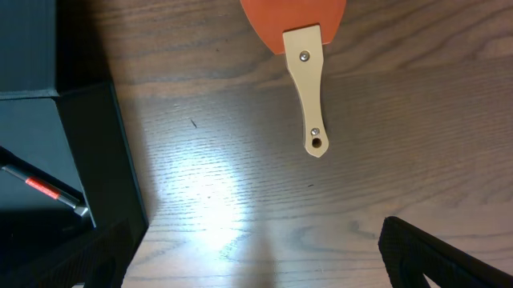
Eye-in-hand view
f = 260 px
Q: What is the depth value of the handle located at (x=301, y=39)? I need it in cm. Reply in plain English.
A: The handle sits 23.2 cm from the camera.
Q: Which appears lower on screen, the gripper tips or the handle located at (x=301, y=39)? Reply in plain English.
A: The gripper tips are lower in the frame.
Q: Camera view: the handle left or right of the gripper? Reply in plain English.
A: To center on the handle, the arm must translate right.
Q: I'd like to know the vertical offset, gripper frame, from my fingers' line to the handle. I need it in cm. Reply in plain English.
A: In the wrist camera image, the vertical offset of the handle from the gripper's pointing line is 5.9 cm up.
